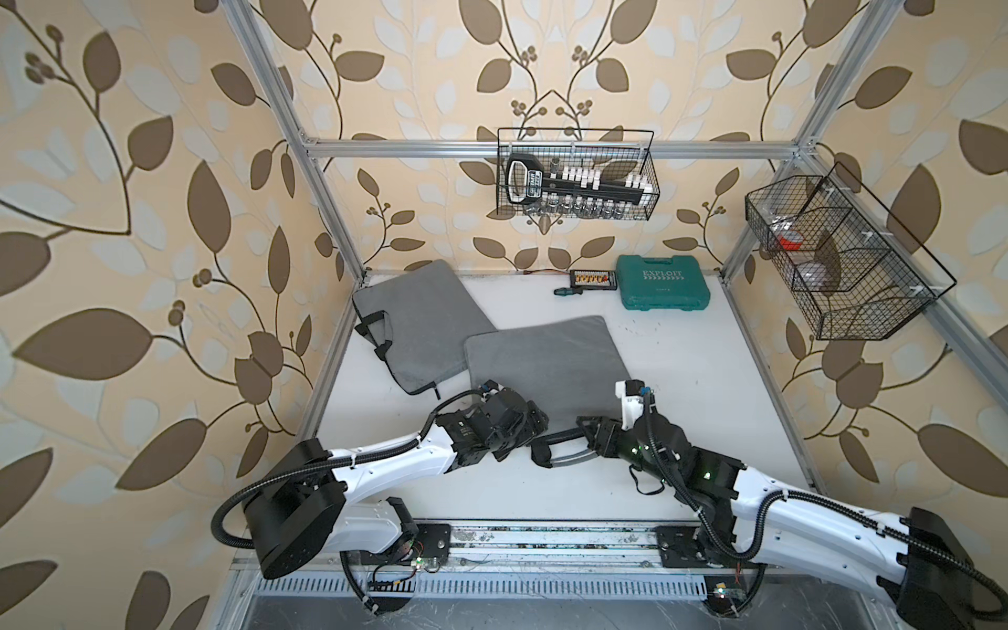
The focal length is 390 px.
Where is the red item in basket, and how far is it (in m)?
(791, 240), 0.825 m
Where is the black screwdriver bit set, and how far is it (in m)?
(602, 280), 1.190 m
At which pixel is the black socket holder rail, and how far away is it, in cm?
(527, 179), 85.8 cm
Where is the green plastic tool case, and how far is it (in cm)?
(646, 282), 114.2 cm
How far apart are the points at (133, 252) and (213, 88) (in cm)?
35.5
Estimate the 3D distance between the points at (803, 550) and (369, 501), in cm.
60.8
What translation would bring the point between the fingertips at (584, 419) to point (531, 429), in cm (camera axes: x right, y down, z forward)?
-10.8, 0.7, -4.2
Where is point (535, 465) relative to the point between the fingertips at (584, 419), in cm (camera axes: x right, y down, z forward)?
-9.6, 12.1, 6.8
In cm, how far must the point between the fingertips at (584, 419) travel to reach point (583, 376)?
18.1
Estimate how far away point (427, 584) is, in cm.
71.9
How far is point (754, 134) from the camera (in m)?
0.925
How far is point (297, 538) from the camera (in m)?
0.410
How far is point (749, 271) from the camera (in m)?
1.189
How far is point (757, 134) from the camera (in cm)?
92.5
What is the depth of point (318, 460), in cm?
45.3
